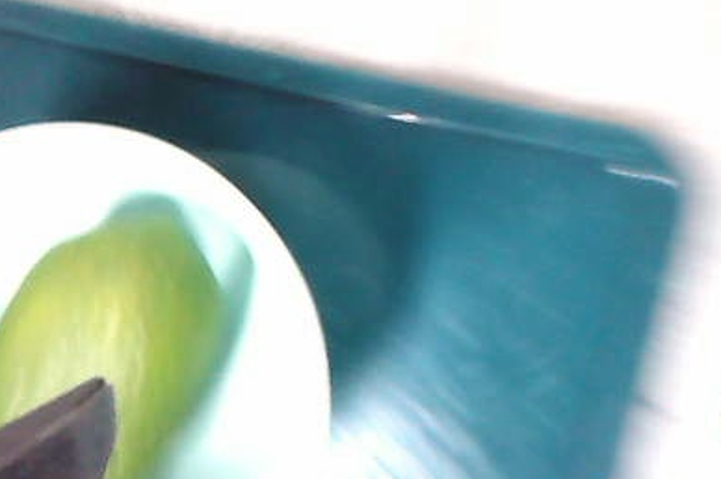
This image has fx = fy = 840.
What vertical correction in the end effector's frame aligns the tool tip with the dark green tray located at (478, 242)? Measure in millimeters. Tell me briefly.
Go 23 mm down.
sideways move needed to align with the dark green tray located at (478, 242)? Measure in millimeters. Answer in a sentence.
The sideways correction needed to align the end effector with the dark green tray located at (478, 242) is 15 mm right.
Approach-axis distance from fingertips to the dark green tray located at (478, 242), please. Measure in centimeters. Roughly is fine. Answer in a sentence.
Moving straight along its axis, the tool tip reaches the level of the dark green tray located at (478, 242) after 11 cm.
